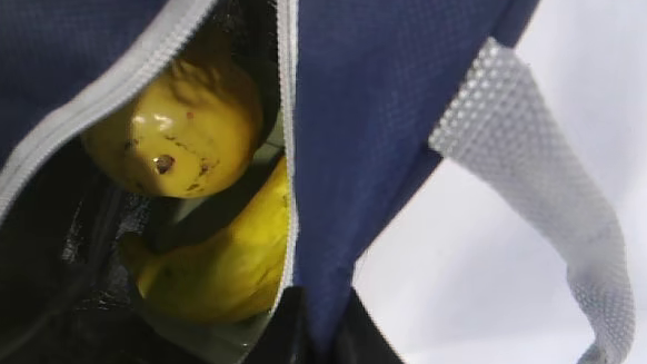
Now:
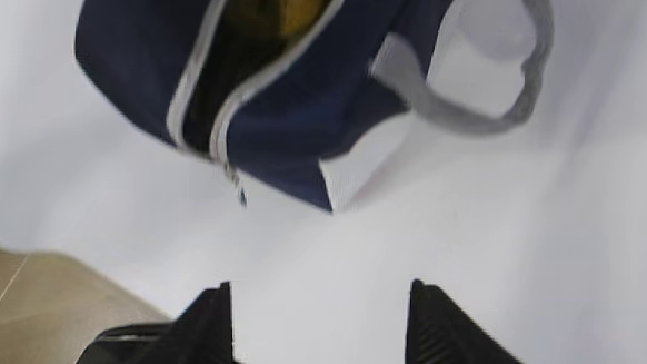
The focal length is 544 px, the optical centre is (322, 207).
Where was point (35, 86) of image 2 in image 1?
out of view
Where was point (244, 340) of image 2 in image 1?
out of view
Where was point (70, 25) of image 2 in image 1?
out of view
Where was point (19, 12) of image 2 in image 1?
out of view
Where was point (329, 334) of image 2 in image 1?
out of view
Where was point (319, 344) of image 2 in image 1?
out of view
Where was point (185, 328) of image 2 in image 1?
on the gripper
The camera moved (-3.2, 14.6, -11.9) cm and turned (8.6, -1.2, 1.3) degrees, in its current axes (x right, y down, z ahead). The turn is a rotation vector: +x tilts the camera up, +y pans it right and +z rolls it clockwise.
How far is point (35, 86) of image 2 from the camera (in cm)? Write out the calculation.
Match in image 1: out of view, so can't triangulate
Depth by eye ≈ 46.6 cm
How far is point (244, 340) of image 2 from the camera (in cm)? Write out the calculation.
Match in image 1: out of view, so can't triangulate
Depth by eye ≈ 41.9 cm
